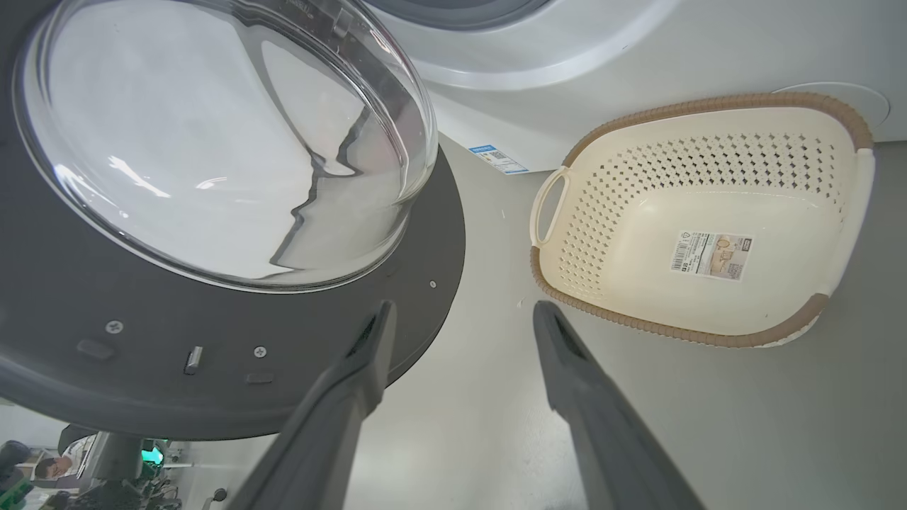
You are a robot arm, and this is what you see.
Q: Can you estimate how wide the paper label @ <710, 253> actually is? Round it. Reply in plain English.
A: For the paper label @ <710, 253>, the width is 2 in.
